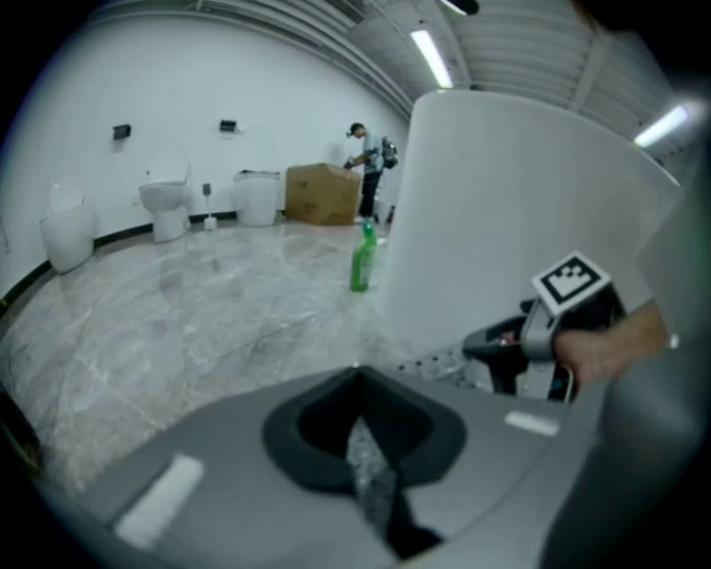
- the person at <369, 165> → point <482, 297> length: 2387 mm.
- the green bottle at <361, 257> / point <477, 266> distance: 335 mm.
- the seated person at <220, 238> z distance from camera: Can't see any seated person.
